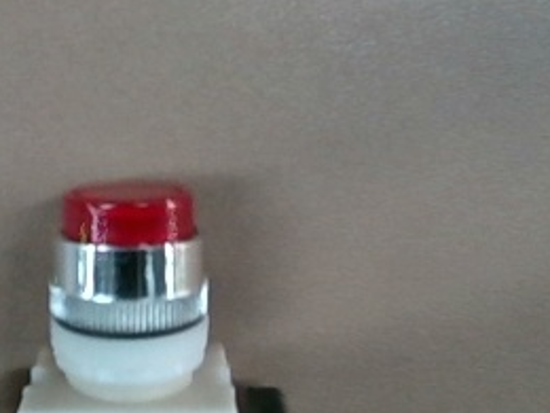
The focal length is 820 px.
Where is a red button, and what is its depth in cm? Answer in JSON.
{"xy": [125, 214], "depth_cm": 14.3}
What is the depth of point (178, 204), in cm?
14.8
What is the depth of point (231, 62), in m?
0.16
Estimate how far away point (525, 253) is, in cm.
16.1
